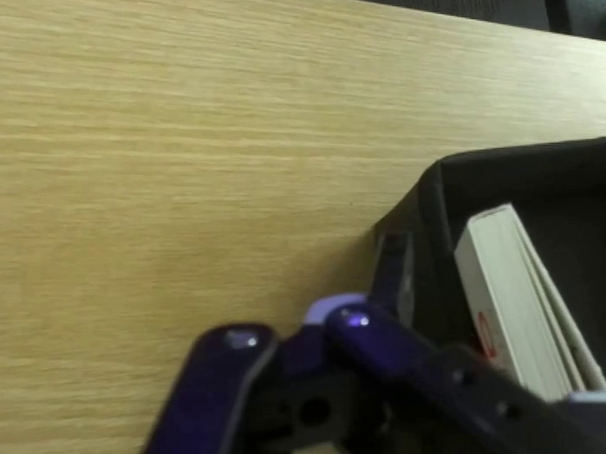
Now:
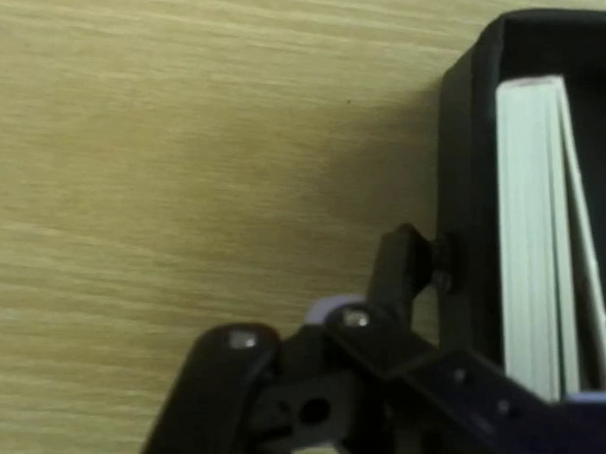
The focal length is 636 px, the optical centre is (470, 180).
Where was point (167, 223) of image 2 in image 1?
[143, 336]
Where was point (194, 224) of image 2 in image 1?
[169, 333]
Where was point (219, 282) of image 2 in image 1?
hidden
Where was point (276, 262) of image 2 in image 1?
hidden
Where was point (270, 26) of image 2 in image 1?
[221, 152]
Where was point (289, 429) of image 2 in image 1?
on the gripper
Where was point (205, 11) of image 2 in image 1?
[161, 145]
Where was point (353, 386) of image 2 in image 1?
on the gripper
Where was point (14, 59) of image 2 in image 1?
out of view
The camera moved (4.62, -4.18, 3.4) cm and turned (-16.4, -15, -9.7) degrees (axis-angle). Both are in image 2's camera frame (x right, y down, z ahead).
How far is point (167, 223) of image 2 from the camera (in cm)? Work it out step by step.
Match in image 1: (143, 336)
Lens distortion: small
With the camera's turn undone = (143, 336) rotated by (16.4, 15, 9.7) degrees = (332, 107)
Disparity in x = 332 − 167 = 165 px
Pixels from centre = 332 − 470 = -138 px
Depth = (focal length × move right − pixels from centre × move ahead) / disparity = (636 × 4.62 − (-138) × 3.4) / 165 = (2938.32 − (-469.2)) / 165 = 3407.52 / 165 = 20.7 cm
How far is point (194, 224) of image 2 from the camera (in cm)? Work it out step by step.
Match in image 1: (169, 333)
Lens distortion: small
With the camera's turn undone = (169, 333) rotated by (16.4, 15, 9.7) degrees = (353, 109)
Disparity in x = 353 − 194 = 159 px
Pixels from centre = 353 − 470 = -117 px
Depth = (focal length × move right − pixels from centre × move ahead) / disparity = (636 × 4.62 − (-117) × 3.4) / 159 = (2938.32 − (-397.8)) / 159 = 3336.12 / 159 = 21.0 cm
